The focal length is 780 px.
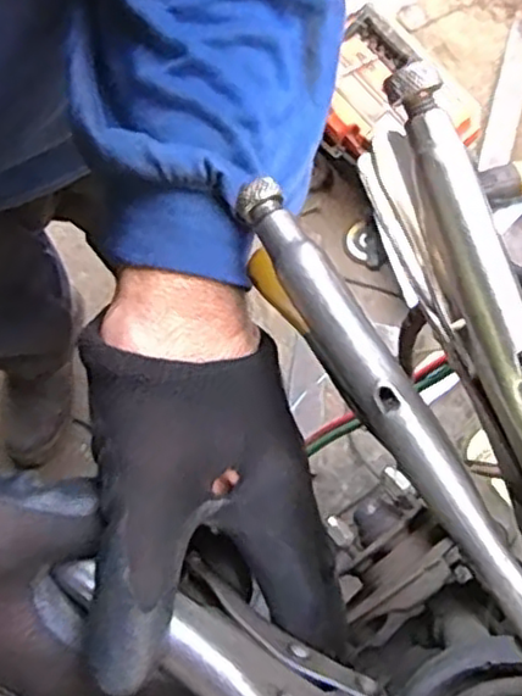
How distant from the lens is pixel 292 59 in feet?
0.98

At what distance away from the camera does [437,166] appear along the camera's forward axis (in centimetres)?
21.3

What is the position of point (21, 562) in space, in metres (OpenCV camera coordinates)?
(-0.076, 0.068, 0.258)

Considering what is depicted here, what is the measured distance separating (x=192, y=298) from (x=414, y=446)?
9.4 centimetres

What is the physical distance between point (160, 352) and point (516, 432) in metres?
0.12

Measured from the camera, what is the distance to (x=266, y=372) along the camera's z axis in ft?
0.97

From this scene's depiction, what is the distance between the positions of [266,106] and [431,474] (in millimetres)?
149

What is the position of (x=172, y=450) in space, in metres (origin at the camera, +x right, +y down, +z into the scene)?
(-0.029, 0.034, 0.266)

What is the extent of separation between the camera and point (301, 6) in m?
0.29

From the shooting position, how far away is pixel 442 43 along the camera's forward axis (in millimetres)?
1378

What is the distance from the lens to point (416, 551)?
790mm

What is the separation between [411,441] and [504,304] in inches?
2.19

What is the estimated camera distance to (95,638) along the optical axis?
0.826ft

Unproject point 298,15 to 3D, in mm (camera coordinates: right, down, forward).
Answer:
(15, -130, 294)

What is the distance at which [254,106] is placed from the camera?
0.937ft

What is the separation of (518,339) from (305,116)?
0.515ft

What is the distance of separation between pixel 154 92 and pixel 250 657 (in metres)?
0.20

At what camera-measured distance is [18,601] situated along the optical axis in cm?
26.2
